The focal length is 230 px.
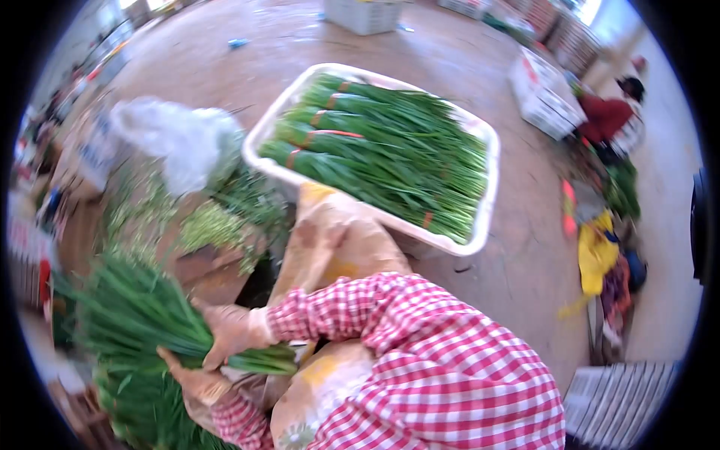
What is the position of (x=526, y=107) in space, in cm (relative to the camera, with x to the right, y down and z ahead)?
(119.4, -84.0, 113.2)

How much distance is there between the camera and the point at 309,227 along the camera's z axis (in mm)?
474

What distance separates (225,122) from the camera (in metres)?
0.778

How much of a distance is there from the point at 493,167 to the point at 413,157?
251mm

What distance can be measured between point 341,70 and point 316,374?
0.855m

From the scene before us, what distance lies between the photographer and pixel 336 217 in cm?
44.0

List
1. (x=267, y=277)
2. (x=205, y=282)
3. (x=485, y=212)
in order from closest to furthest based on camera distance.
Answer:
(x=485, y=212) → (x=205, y=282) → (x=267, y=277)

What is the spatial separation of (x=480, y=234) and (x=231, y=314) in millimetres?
555

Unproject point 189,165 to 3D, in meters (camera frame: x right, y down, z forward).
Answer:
(-0.608, -0.220, 0.650)

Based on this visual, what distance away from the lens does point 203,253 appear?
2.121 ft

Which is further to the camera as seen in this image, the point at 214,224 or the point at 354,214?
the point at 214,224

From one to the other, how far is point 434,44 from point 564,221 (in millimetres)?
1595

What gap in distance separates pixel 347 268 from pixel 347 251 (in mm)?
35

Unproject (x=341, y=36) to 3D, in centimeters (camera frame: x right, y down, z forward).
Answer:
(-11.3, -134.9, 122.1)

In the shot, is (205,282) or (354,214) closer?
(354,214)

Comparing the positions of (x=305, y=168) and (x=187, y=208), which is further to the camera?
(x=187, y=208)

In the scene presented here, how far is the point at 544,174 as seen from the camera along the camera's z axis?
1.031 meters

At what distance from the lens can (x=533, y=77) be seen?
3.055 ft

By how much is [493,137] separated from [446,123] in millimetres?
169

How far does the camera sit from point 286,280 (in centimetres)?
49.9

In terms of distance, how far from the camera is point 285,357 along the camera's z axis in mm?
298

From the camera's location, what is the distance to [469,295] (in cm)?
78.8

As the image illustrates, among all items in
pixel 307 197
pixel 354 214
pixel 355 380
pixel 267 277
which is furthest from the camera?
pixel 267 277
